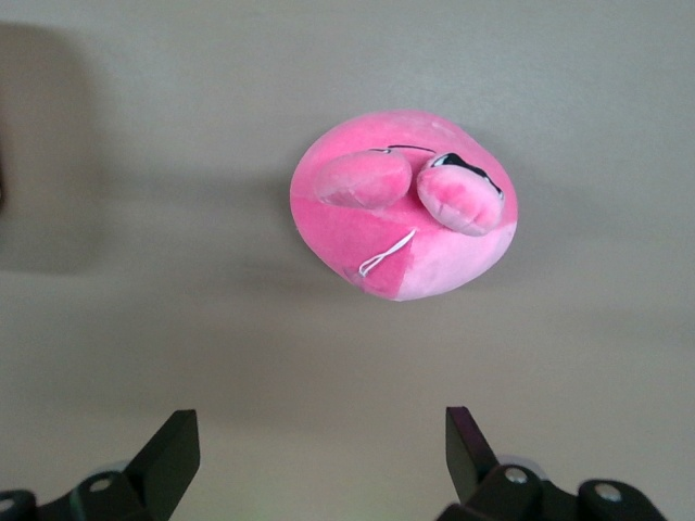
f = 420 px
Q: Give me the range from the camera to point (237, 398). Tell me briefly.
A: Its depth is about 0.498m.
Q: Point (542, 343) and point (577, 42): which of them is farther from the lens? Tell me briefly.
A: Point (542, 343) is farther.
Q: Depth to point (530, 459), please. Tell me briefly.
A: It's roughly 0.485m from the lens.
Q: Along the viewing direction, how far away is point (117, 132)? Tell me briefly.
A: It's 0.422m away.
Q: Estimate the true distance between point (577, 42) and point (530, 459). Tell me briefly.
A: About 0.439m apart.
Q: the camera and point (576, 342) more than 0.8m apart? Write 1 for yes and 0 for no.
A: 0
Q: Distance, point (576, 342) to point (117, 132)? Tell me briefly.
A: They're about 0.521m apart.
